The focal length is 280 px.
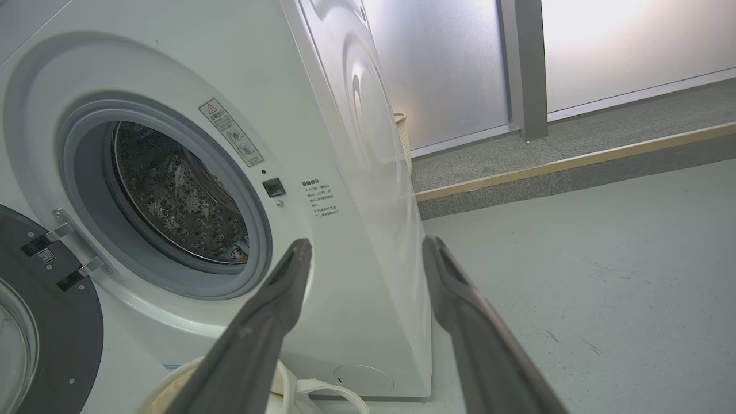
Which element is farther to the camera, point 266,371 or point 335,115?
point 335,115

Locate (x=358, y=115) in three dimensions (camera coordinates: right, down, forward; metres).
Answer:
(-0.010, -0.121, 0.378)

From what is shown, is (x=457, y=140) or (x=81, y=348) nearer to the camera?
(x=81, y=348)

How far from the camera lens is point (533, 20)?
878 millimetres

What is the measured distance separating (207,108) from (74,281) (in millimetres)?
406

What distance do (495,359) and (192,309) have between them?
59.3cm

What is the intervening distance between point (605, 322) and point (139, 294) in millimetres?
894

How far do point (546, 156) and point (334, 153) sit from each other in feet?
2.989

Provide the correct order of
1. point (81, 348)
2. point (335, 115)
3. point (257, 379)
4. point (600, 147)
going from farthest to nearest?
1. point (600, 147)
2. point (81, 348)
3. point (335, 115)
4. point (257, 379)

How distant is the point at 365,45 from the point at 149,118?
13.63 inches

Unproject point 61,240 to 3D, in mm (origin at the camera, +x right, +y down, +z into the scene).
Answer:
(-492, 56, 435)

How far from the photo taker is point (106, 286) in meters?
0.503

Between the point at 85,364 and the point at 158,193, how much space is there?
310 mm

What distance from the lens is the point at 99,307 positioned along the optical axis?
47.1 cm

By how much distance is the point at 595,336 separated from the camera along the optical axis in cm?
51.7

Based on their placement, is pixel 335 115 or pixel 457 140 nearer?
pixel 335 115

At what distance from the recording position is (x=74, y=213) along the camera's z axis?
433 millimetres

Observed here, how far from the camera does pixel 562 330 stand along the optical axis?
1.805 ft

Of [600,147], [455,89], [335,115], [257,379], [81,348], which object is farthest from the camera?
[455,89]

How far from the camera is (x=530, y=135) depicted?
1.063m

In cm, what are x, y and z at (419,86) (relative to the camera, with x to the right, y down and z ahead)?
(21.5, -48.1, 113.4)

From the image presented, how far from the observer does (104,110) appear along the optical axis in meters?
0.324

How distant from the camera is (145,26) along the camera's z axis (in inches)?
9.99
